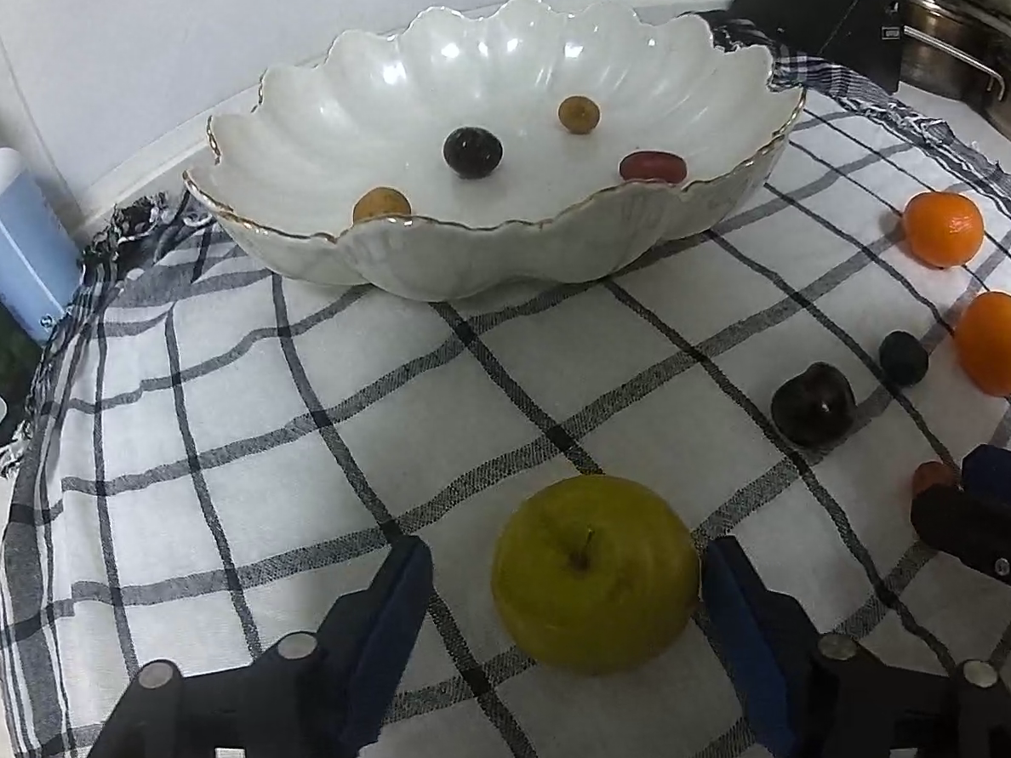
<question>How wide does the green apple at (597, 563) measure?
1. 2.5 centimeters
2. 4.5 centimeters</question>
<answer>2</answer>
